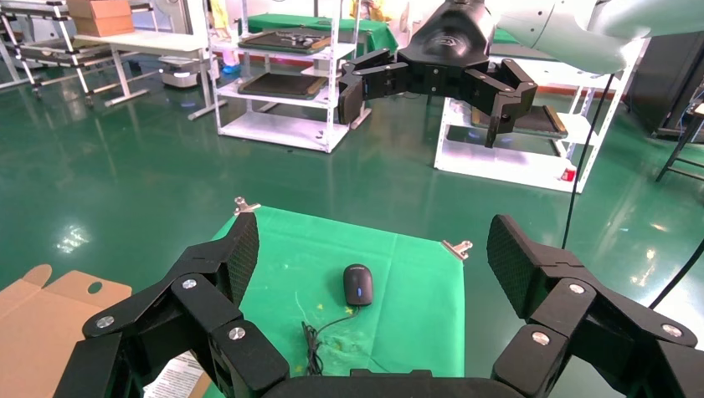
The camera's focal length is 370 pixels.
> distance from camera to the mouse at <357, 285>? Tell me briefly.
727 mm or so.
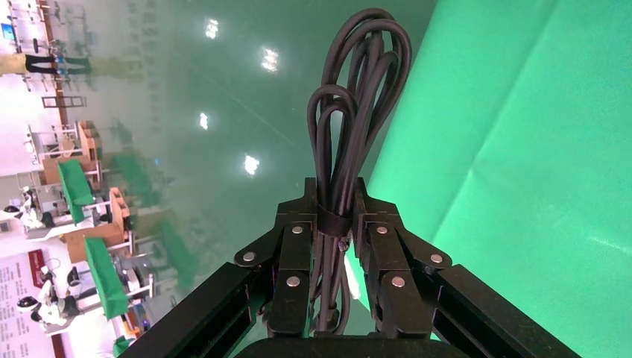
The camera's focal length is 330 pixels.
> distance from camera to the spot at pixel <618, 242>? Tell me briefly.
283 mm or so.
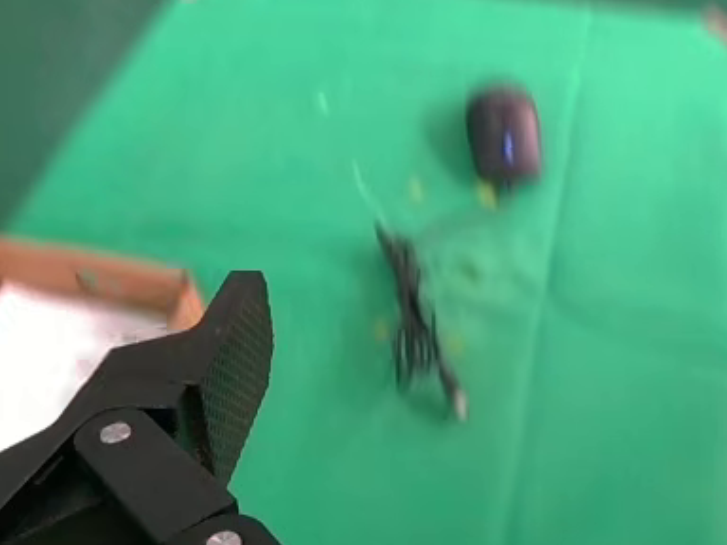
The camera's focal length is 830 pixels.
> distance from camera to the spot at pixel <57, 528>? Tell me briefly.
105 mm or so.
